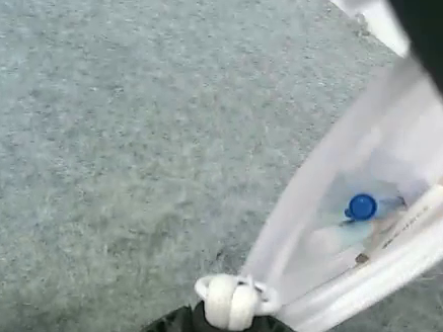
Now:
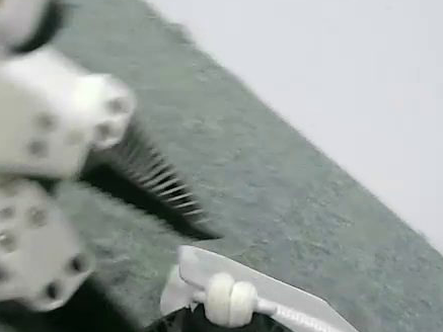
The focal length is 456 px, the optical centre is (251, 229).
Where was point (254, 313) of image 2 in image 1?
on the gripper
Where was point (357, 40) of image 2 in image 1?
out of view
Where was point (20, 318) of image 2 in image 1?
moved
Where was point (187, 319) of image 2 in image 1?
on the gripper
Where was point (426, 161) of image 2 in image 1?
out of view
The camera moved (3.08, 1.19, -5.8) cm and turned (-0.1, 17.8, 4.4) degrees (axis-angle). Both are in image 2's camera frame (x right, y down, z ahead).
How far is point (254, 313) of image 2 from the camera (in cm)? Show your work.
In image 1: it moves with the camera, so can't triangulate
Estimated depth ≈ 12.9 cm
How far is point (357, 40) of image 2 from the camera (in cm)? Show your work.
In image 1: out of view, so can't triangulate
Estimated depth ≈ 53.1 cm
